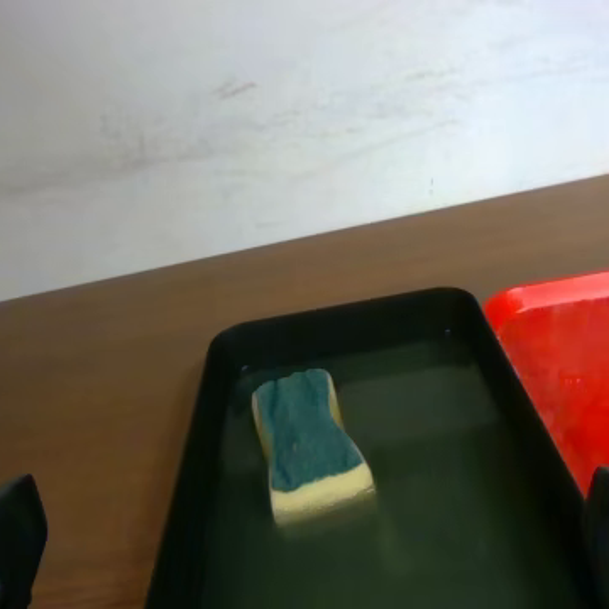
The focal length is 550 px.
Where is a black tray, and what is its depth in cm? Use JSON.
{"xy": [469, 538], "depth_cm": 26.3}
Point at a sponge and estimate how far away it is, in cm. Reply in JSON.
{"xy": [318, 467], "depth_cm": 28.5}
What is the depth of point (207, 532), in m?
0.294
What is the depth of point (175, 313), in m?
0.532
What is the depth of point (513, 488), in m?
0.282
